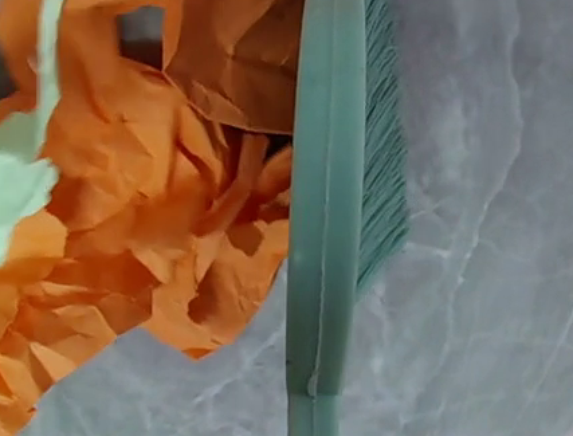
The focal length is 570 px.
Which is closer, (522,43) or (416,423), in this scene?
(522,43)

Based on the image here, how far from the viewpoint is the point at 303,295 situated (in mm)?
76

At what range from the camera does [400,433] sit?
0.286 meters

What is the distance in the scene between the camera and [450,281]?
0.768 ft

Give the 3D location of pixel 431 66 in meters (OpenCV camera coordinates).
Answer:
(0.047, -0.049, 0.175)

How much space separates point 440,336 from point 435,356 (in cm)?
1.3

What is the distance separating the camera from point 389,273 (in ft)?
0.705

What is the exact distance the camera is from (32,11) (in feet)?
0.372

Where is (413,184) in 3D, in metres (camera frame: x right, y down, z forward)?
(0.045, -0.012, 0.197)

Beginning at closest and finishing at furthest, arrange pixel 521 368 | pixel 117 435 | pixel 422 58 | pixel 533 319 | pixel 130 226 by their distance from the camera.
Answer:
1. pixel 130 226
2. pixel 422 58
3. pixel 117 435
4. pixel 533 319
5. pixel 521 368

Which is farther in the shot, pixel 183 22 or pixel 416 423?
pixel 416 423

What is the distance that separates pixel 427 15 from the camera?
16.5 cm

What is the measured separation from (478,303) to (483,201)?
0.191 ft

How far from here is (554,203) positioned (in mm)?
241

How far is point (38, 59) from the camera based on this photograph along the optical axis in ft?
0.380

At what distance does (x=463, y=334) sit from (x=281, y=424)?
9.7cm

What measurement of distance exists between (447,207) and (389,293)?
0.134ft

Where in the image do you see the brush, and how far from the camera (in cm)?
[330,157], 7.5 cm
